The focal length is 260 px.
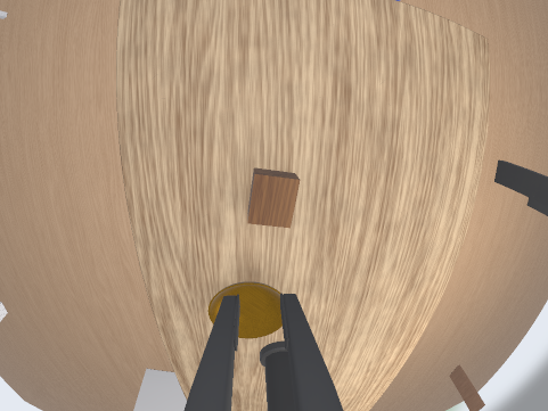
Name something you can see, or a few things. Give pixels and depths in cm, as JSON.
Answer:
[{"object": "block", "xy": [272, 198], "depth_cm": 32.7}, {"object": "bowl", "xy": [253, 307], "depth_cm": 43.2}]

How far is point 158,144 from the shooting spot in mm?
318

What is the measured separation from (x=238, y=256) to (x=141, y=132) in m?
0.237

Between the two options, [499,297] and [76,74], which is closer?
[76,74]

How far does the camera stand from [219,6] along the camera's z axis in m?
0.258

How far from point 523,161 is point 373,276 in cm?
175.8

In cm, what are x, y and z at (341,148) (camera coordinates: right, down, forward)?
(9.6, -8.0, 34.8)

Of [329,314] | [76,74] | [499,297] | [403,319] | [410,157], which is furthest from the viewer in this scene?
[499,297]

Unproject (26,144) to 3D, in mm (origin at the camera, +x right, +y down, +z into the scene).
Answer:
(-1227, -296, 813)

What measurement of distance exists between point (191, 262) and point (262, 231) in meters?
0.127

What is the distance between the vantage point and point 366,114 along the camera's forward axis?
1.092 ft

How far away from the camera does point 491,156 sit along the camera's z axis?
3.622 feet

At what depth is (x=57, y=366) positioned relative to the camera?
4.832 ft

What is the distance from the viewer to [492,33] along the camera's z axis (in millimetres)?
837

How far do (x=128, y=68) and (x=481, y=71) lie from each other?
0.595 meters

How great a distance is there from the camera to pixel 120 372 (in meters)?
1.472

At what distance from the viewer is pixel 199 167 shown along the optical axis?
33.7 centimetres
